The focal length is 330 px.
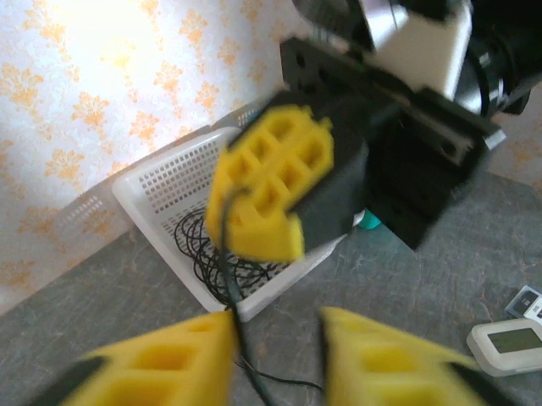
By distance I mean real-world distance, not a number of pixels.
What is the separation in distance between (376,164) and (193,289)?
0.30 meters

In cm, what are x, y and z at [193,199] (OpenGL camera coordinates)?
(-14.4, 0.9, -65.5)

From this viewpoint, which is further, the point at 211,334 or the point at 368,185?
the point at 368,185

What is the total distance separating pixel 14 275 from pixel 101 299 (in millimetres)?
144

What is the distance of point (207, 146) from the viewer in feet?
2.12

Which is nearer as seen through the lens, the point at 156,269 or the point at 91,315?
the point at 91,315

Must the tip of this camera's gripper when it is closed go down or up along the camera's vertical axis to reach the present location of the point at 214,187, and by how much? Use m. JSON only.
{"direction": "up", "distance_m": 0.042}

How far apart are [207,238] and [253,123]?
0.45m

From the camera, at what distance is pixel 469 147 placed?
11.5cm

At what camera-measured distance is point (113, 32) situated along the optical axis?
1.577ft

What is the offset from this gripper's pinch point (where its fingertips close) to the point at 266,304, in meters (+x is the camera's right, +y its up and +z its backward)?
(-0.002, -0.108, -0.375)

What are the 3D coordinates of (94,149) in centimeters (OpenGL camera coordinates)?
(-27.7, 8.8, -53.1)

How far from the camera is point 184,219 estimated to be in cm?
61.5

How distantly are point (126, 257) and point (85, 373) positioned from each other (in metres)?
0.55

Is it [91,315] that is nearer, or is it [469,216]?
[91,315]

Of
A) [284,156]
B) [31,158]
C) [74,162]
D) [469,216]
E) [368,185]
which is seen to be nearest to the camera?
[284,156]

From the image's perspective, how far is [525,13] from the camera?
15.7cm

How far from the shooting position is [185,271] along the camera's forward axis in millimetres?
409

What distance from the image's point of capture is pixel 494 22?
157 millimetres

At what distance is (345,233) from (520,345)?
390 mm

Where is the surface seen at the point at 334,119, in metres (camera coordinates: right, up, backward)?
(0.026, 0.032, -0.126)

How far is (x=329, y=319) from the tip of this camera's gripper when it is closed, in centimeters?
1.9

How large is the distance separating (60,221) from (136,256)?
133 millimetres

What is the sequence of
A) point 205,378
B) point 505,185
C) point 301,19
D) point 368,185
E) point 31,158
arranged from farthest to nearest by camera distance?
point 301,19
point 505,185
point 31,158
point 368,185
point 205,378

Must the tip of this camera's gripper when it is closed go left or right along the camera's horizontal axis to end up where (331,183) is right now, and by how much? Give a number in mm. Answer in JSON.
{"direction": "right", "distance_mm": 22}

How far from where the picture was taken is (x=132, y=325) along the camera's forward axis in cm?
47.6

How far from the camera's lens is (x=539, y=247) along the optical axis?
0.52 meters
